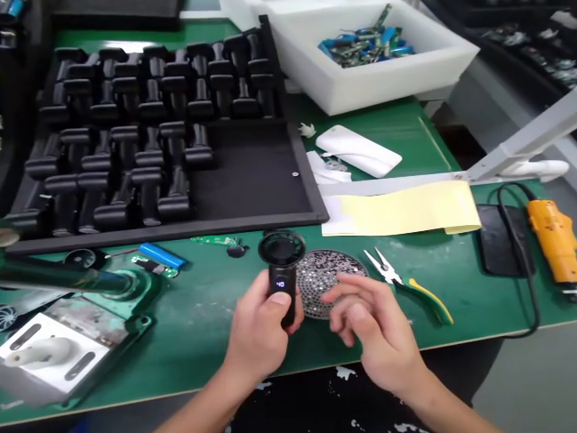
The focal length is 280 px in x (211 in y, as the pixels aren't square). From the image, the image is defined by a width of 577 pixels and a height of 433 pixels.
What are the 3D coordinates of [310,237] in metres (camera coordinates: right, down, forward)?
(0.034, 0.042, 0.420)

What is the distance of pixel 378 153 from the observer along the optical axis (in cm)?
48.4

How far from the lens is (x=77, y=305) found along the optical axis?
336 millimetres

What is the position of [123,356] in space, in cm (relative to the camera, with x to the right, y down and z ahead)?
(-20.2, 22.8, 33.3)

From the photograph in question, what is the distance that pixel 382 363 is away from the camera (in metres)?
0.23

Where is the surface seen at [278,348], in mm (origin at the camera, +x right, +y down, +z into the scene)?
(-8, 152, 232)

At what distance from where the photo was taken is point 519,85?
1.903 feet

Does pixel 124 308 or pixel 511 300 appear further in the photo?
pixel 511 300

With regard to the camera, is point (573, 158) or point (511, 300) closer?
point (511, 300)

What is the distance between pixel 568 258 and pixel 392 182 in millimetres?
294

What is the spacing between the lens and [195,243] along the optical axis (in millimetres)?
403

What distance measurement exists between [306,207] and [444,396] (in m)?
0.33

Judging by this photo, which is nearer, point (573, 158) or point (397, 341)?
point (397, 341)

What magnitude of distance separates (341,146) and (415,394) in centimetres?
46.4

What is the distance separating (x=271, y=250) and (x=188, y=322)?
8.30 inches

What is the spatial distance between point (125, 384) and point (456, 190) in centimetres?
55.4

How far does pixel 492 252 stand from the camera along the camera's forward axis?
15.94 inches

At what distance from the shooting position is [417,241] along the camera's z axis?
0.41 meters

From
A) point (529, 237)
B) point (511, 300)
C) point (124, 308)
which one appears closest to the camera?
point (124, 308)

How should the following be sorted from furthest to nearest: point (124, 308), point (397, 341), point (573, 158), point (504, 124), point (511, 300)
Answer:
point (504, 124) → point (573, 158) → point (511, 300) → point (124, 308) → point (397, 341)

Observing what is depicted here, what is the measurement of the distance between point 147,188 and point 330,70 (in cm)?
39.0

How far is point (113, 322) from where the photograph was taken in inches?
12.85

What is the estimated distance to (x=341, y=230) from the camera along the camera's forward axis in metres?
0.41
